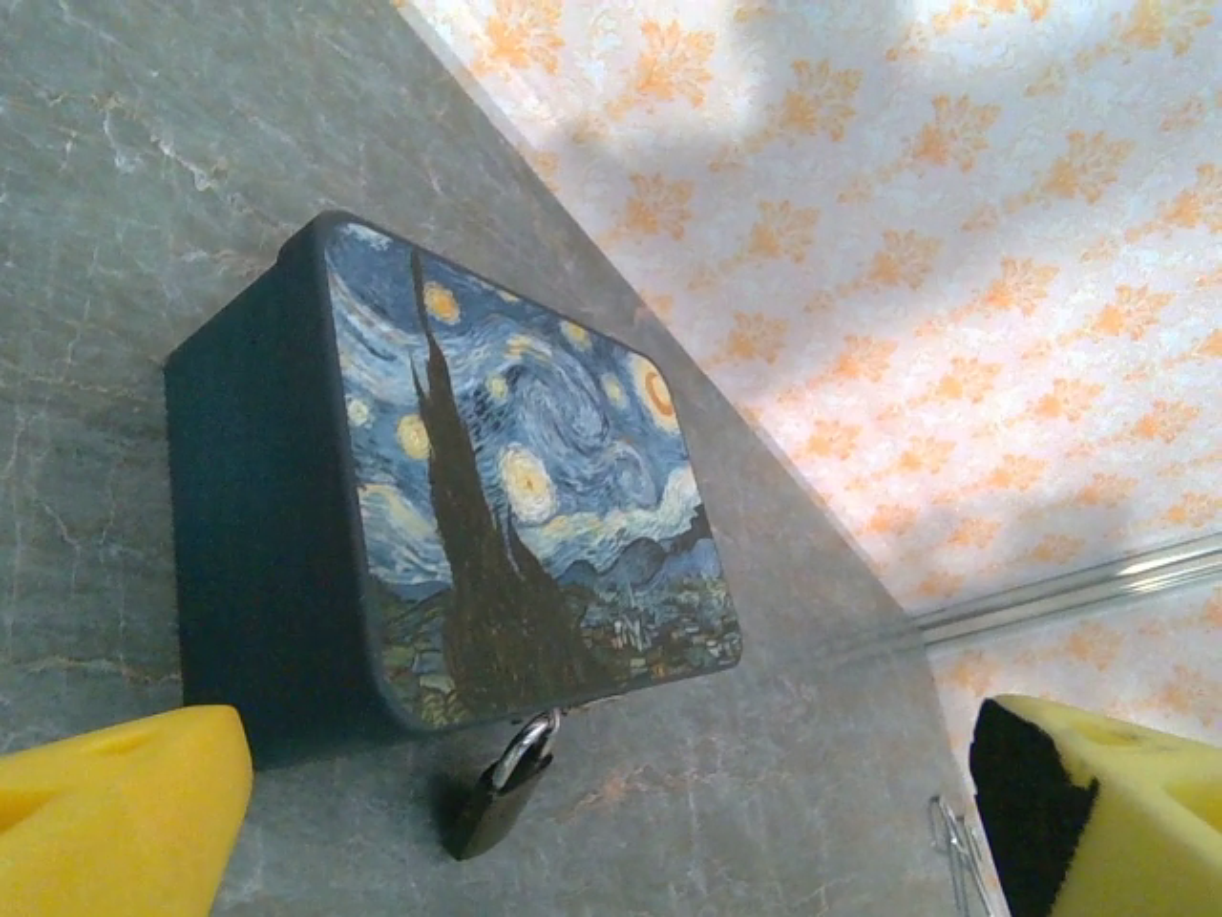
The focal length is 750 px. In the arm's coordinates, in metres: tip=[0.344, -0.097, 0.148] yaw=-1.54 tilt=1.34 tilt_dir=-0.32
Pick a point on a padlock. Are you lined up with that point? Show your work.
Padlock: pixel (501, 788)
Spot straight below the gripper: (77, 874)
Error right in the image ≈ 0.092 m
Error up in the image ≈ 0.035 m
Image right, in the arm's axes = (cos(yaw), sin(yaw)) = (cos(-1.54), sin(-1.54)) = (0.031, -1.000)
Image up, in the arm's axes = (-sin(yaw), cos(yaw)) = (1.000, 0.031)
Move = error right × image right + error up × image up = 0.092 × (0.031, -1.000) + 0.035 × (1.000, 0.031) = (0.038, -0.091) m
Target = tip + move = (0.344, -0.097) + (0.038, -0.091) = (0.382, -0.188) m
Distance to move = √(0.038² + (-0.091)²) = 0.099 m
Lined up (within 0.02 m)? 0.099 ≥ 0.02, so no
